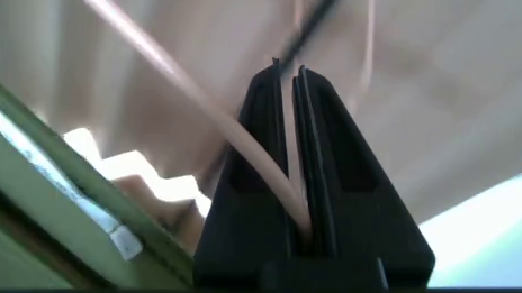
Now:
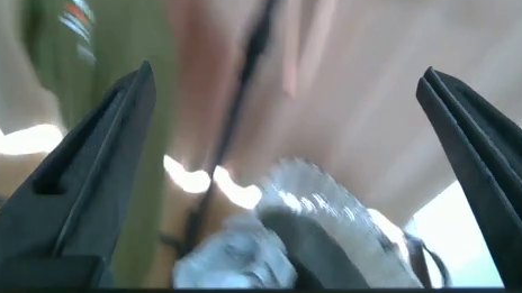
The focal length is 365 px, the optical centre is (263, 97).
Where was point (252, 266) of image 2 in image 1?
out of view
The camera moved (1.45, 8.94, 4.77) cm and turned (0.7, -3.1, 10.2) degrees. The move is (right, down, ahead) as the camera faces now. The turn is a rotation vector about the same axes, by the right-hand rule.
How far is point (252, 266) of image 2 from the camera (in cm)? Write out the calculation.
Match in image 1: out of view, so can't triangulate
Depth by eye ≈ 53.7 cm
